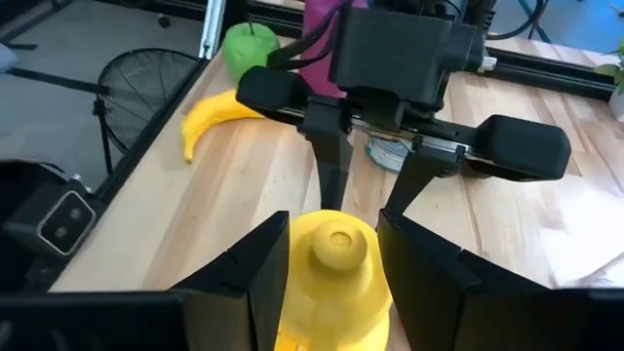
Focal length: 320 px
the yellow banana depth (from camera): 37 cm
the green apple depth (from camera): 41 cm
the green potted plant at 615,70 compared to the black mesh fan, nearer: The green potted plant
